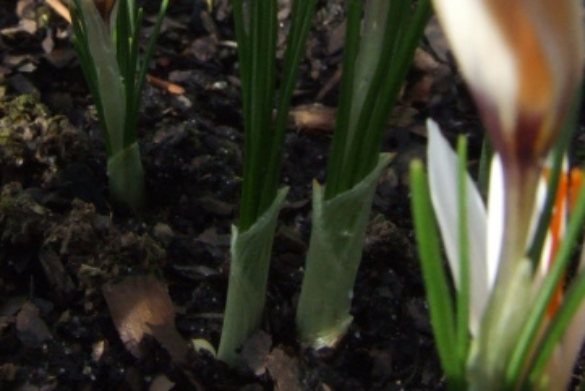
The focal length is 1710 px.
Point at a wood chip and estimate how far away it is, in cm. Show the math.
Position in the image: (145, 315)
Edges: (115, 281), (185, 362)
Size in pixels = sqrt((185 - 115)^2 + (362 - 281)^2) = 107 px
Actual size ≈ 1.8 cm
Distance from the camera = focal length * actual size / size in pixels = 1710 * 1.8 / 107 = 28.8 cm
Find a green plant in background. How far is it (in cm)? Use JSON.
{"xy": [264, 114], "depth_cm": 27.0}
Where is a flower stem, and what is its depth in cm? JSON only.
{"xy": [375, 17], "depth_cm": 25.8}
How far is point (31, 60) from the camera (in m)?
0.36
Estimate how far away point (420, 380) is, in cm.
28.9
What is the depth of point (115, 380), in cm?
28.8
